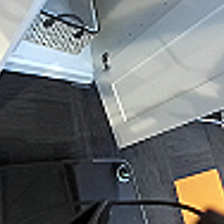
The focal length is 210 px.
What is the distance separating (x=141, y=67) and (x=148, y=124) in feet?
0.768

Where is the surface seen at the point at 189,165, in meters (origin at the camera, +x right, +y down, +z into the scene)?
(0.558, 0.386, 1.479)

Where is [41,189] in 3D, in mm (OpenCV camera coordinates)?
(-191, 213, 605)

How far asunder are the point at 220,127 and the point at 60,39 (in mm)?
1754

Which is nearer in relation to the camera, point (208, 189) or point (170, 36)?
point (170, 36)

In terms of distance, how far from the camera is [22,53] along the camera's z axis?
0.908m

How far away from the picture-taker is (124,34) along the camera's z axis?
0.927 meters

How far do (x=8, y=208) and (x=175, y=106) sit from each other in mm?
580

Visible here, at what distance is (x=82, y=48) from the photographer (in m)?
1.068

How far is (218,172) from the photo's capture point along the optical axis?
5.548ft

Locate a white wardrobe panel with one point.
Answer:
(189, 72)

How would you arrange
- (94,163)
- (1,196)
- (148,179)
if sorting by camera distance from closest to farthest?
(1,196) → (94,163) → (148,179)

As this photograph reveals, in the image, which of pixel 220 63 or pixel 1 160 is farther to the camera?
pixel 1 160

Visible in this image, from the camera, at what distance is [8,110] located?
0.882 metres

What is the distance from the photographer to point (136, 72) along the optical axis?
88.5 cm

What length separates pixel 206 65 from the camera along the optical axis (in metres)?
0.664

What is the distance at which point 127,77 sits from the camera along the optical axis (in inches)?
36.45

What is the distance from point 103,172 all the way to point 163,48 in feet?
1.617
